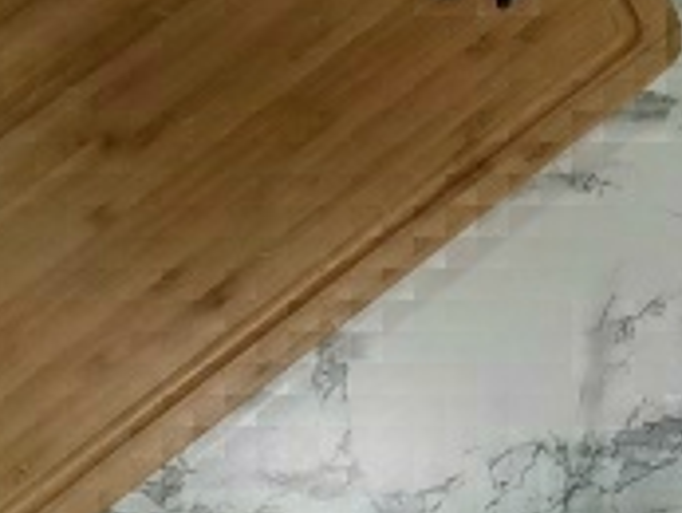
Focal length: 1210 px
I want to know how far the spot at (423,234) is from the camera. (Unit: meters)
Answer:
Around 0.468 meters
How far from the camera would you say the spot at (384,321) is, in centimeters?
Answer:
Around 46.6 centimeters
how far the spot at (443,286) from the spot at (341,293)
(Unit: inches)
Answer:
Around 1.6 inches
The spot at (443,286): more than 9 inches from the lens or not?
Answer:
Yes
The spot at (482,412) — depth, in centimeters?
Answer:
Around 46.7 centimeters
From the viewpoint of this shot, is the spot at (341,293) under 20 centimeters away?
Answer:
No
